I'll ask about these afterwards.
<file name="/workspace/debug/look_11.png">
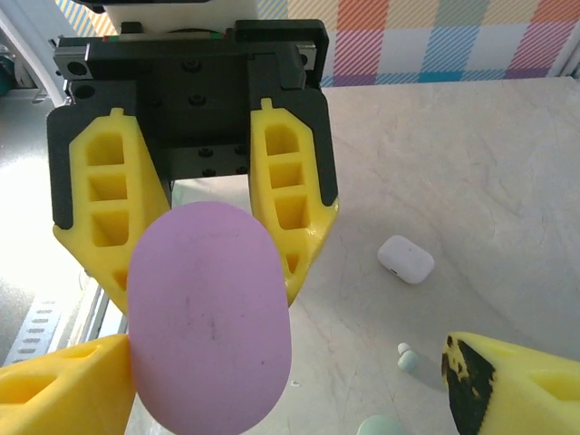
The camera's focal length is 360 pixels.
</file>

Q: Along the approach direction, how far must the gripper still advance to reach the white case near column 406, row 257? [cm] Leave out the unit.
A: 27.5
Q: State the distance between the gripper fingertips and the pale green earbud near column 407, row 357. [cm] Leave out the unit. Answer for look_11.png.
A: 29.2
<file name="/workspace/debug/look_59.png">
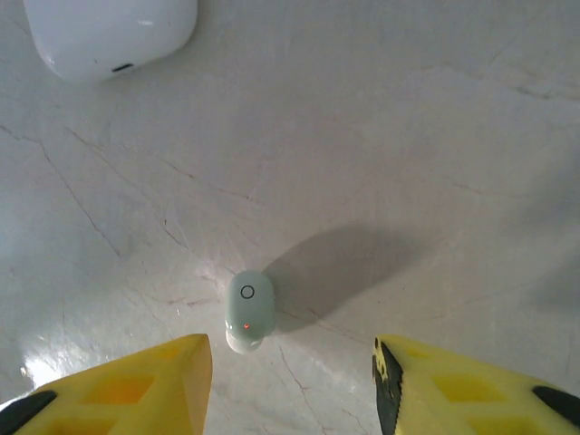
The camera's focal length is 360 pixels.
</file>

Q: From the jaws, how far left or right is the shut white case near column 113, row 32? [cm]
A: 5.4 left
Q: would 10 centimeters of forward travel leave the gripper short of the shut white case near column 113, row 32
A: No.
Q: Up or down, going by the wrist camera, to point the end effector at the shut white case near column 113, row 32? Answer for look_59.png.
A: up
